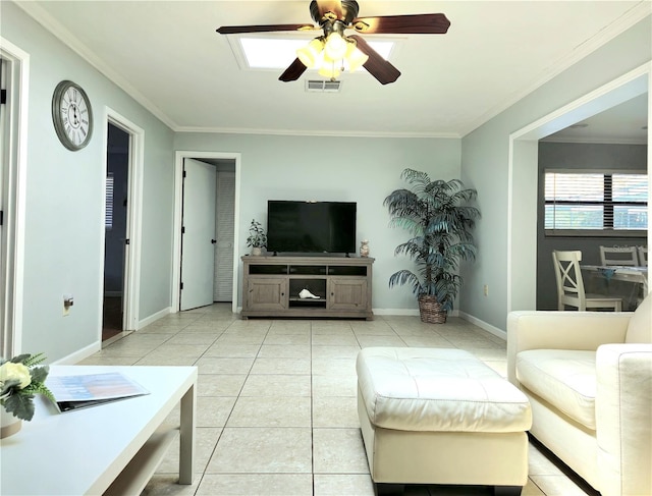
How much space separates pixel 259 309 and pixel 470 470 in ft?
11.7

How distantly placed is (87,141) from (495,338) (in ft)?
13.7

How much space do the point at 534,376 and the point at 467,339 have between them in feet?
7.34

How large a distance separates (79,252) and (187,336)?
4.25 ft

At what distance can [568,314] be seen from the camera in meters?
2.01

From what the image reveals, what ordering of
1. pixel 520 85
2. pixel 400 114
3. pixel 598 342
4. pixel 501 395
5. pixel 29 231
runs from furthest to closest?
pixel 400 114 > pixel 520 85 > pixel 29 231 > pixel 598 342 > pixel 501 395

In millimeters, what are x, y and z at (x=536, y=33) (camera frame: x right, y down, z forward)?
(1457, -1489, 2625)

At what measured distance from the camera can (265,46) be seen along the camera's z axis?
298 cm

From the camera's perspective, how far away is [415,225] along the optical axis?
200 inches

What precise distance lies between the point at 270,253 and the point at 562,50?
3.79 meters

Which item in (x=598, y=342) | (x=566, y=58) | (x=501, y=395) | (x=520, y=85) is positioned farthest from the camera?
(x=520, y=85)

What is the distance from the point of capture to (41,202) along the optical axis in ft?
8.29

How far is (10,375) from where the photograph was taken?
96 centimetres

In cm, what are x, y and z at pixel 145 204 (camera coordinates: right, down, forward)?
(-201, -49, 421)

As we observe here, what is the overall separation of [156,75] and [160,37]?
76 cm

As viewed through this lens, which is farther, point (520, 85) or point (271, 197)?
point (271, 197)

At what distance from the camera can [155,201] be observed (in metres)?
4.49

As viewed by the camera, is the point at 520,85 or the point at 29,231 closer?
the point at 29,231

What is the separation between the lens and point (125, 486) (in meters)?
1.14

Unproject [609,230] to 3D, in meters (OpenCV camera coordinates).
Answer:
(3.92, -0.24, 5.23)

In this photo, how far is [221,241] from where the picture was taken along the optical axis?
618cm

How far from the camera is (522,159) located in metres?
3.79
